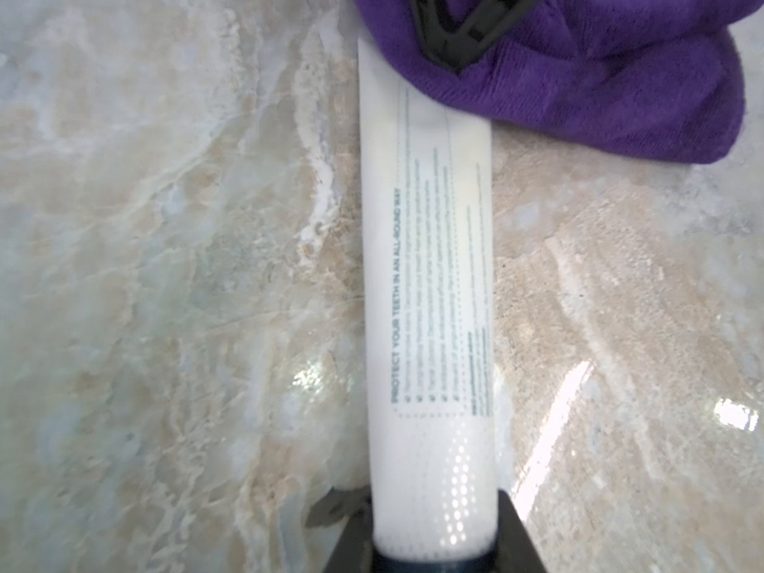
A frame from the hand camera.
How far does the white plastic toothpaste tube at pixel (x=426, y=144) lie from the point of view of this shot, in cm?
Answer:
12 centimeters.
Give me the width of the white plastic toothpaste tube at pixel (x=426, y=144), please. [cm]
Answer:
3 centimeters.
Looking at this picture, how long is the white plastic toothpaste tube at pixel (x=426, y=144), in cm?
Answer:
12 centimeters.
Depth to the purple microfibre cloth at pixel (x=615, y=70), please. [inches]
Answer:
5 inches.
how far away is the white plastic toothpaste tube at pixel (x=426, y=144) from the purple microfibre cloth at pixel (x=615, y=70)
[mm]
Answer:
74 millimeters.
